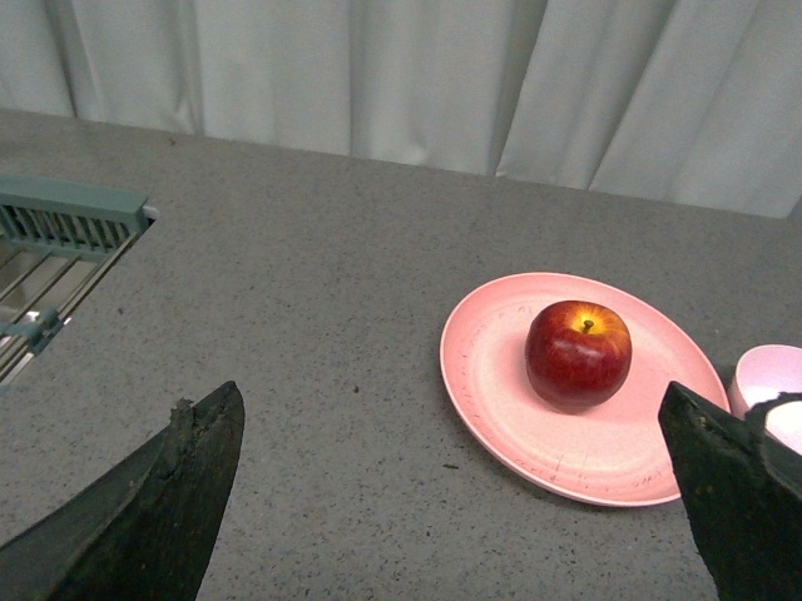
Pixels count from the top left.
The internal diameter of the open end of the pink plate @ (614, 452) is 8.6 inches.
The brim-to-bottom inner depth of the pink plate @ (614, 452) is 1.0 inches.
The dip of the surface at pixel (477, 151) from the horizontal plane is 88°.
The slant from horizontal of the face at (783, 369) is 69°.
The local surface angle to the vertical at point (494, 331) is 82°.
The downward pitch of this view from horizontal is 42°.
